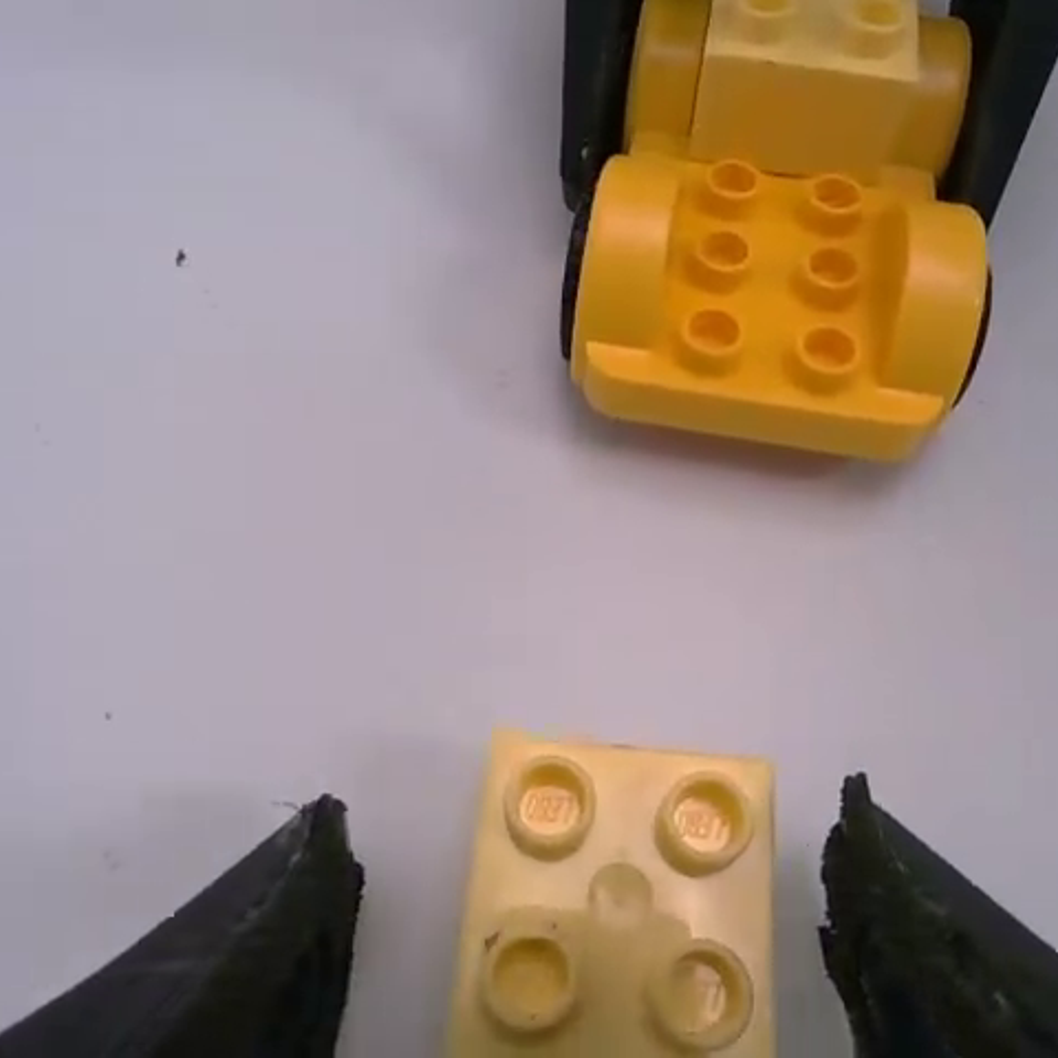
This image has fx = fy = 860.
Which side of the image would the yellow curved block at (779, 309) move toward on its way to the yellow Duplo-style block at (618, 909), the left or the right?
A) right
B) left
B)
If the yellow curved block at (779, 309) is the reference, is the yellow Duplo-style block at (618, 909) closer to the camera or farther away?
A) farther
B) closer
B)
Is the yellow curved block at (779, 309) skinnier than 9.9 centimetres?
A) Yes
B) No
A)
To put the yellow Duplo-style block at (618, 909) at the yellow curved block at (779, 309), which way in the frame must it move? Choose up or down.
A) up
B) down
A)
